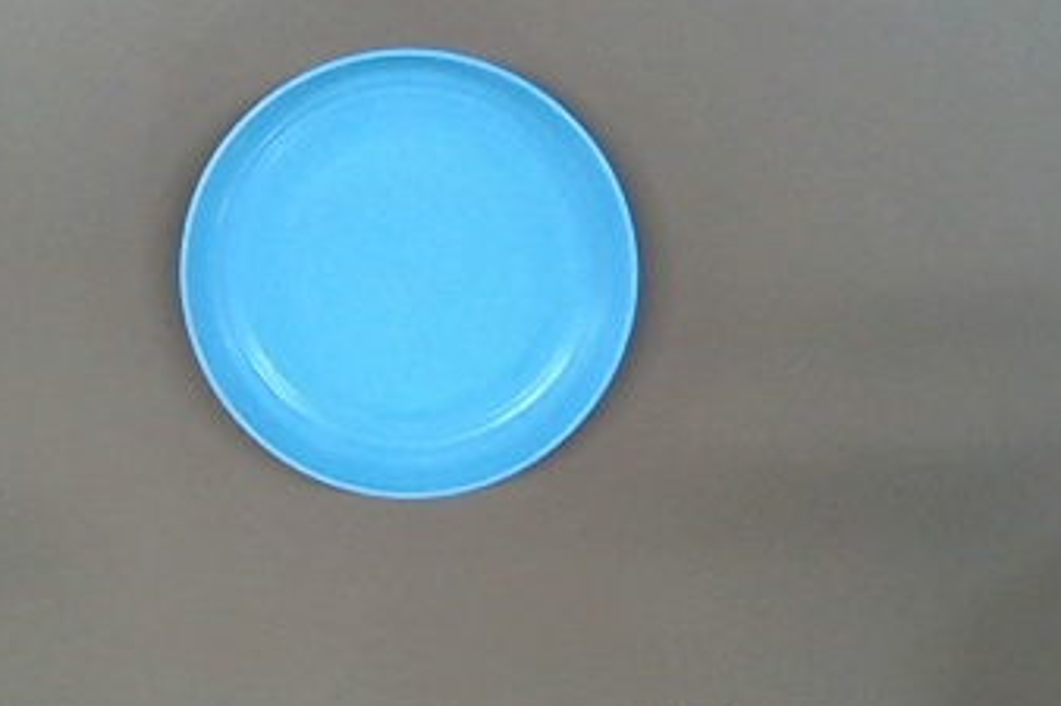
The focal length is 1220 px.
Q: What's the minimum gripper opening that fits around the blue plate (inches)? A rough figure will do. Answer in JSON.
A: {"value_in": 8}
